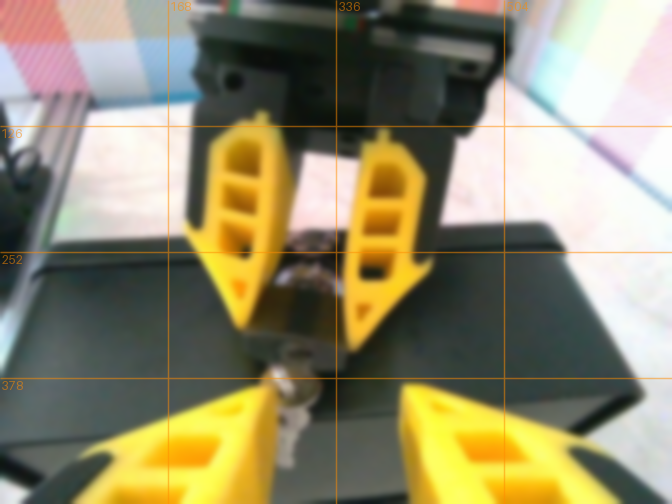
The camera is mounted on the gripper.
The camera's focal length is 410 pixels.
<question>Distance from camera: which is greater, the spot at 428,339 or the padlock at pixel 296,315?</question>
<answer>spot at 428,339</answer>
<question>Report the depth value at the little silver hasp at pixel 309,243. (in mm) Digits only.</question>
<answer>177</answer>
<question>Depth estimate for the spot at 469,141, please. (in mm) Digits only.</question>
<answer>590</answer>
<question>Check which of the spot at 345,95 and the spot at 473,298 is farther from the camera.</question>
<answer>spot at 473,298</answer>
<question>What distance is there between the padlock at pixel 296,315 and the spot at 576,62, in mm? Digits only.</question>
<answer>706</answer>
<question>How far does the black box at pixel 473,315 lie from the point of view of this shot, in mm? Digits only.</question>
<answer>163</answer>
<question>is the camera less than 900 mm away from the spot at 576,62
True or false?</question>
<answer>True</answer>
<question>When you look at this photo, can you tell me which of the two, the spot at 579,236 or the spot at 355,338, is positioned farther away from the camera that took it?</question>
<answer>spot at 579,236</answer>
